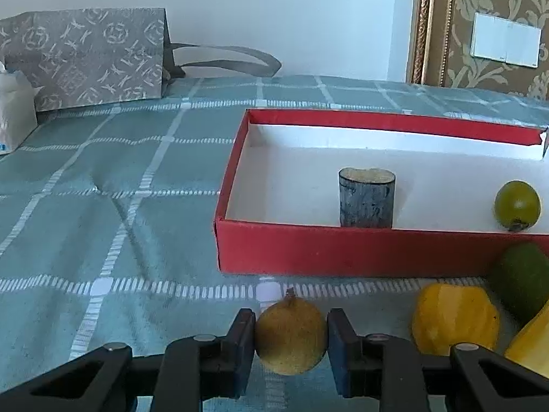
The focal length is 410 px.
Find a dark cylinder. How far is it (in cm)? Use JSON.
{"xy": [367, 198], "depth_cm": 23.7}
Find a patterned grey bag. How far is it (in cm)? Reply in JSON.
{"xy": [77, 60], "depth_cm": 42.9}
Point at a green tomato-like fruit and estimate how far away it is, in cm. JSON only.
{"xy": [517, 206], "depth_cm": 25.1}
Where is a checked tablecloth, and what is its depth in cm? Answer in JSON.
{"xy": [23, 240], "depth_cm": 23.0}
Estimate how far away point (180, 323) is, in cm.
18.4
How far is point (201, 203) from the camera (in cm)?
27.9
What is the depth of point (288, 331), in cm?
13.4
